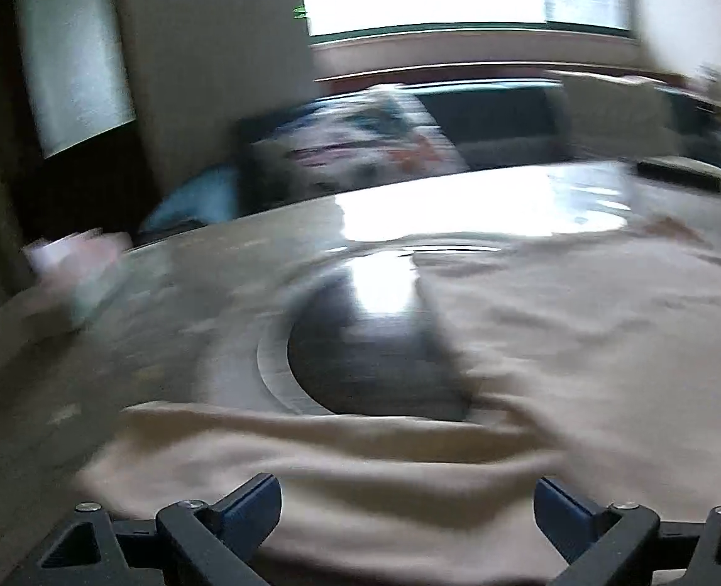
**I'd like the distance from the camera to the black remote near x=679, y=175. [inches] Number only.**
21.7

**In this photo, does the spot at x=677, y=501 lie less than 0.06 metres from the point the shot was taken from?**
nope

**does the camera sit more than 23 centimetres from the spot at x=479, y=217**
yep

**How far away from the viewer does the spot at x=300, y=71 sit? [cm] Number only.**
184.0

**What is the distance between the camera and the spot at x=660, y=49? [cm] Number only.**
221.3

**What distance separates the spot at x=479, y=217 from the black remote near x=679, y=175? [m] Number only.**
0.353

